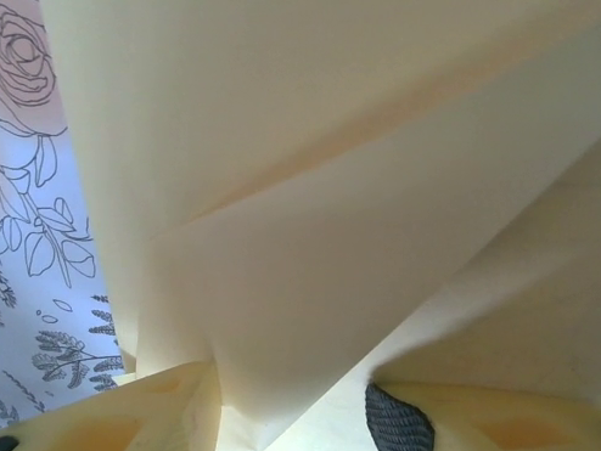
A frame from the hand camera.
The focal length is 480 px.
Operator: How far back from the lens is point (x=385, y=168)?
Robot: Estimated at 62 mm.
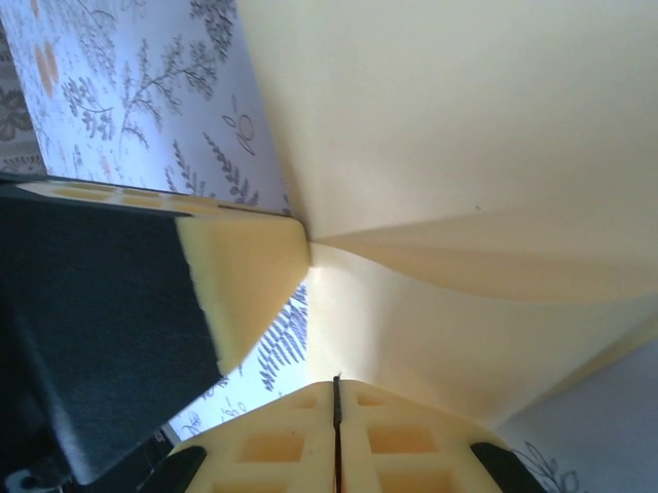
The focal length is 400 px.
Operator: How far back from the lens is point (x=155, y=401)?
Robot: Estimated at 80 mm.
